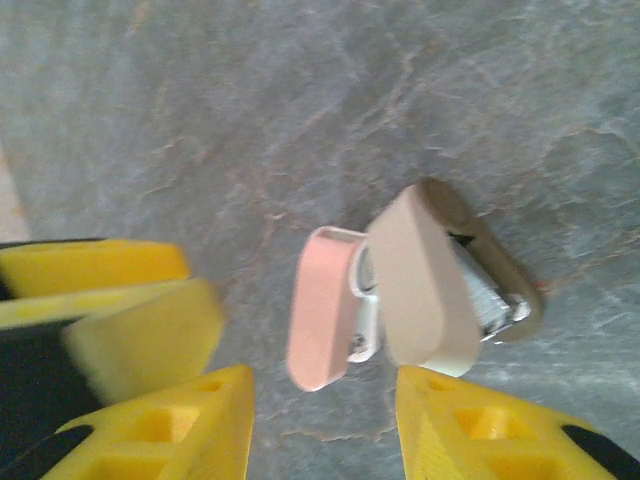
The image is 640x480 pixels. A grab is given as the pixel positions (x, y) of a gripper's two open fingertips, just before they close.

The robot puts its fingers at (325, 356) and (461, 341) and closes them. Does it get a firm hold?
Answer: No

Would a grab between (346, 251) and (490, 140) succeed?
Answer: No

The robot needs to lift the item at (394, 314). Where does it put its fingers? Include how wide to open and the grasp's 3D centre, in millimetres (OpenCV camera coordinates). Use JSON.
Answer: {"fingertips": [[366, 307], [520, 226]], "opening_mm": 68, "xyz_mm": [38, 13, 137]}

